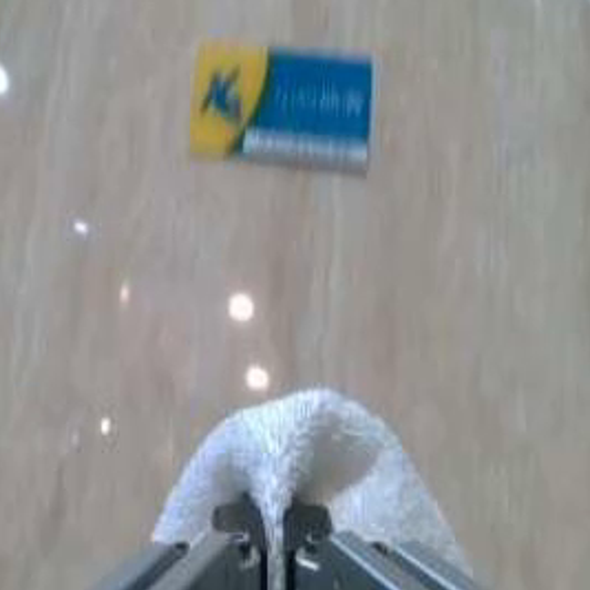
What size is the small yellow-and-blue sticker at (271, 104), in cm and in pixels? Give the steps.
Physical size ≈ 11.5 cm
Opposite edges: (193, 97), (369, 114)
Size in pixels = √((369 − 193)² + (114 − 97)²) = 177 px
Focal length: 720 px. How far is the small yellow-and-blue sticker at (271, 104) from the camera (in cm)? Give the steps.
Depth = focal length × physical size ÷ size in pixels = 720 × 11.5 ÷ 177 = 46.8 cm
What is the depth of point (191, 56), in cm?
48.4
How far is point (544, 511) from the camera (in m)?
0.405
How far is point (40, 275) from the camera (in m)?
0.457
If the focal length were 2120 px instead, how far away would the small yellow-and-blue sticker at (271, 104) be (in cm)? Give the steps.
Depth = focal length × physical size ÷ size in pixels = 2120 × 11.5 ÷ 177 = 137.7 cm
